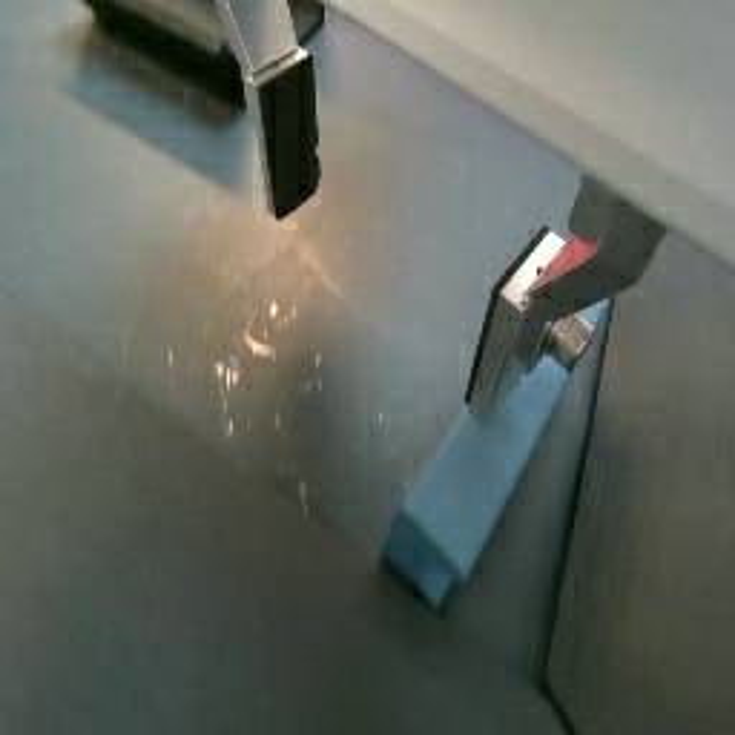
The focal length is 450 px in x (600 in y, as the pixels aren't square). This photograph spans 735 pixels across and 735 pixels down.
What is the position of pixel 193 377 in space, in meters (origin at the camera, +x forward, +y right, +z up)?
(0.177, -0.066, -0.003)

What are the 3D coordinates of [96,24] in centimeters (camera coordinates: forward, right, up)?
(27.1, -16.1, 15.7)

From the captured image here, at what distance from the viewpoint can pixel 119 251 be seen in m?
0.200

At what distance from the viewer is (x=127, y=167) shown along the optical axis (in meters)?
0.222

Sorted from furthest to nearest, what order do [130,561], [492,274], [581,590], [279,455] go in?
[492,274], [279,455], [581,590], [130,561]

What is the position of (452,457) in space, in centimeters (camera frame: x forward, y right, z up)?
(13.2, 2.7, -2.0)

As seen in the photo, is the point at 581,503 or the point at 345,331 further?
the point at 345,331

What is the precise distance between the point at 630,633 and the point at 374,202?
17.2cm

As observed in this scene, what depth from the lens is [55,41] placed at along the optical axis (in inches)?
10.23

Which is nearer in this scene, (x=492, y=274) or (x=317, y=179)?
(x=317, y=179)

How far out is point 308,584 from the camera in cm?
12.4

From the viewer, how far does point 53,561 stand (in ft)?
0.309

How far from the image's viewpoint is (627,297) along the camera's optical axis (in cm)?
20.1

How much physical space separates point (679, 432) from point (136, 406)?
0.605ft

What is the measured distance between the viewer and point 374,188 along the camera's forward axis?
9.16 inches

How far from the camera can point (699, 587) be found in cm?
12.2

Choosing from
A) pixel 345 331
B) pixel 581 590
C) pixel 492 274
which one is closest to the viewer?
pixel 581 590

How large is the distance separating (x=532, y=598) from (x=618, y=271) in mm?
100

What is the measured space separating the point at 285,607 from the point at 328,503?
0.162ft

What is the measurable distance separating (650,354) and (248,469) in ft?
0.523

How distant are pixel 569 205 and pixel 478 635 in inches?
7.07

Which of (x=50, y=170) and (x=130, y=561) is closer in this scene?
(x=130, y=561)

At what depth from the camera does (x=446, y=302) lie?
20.5cm
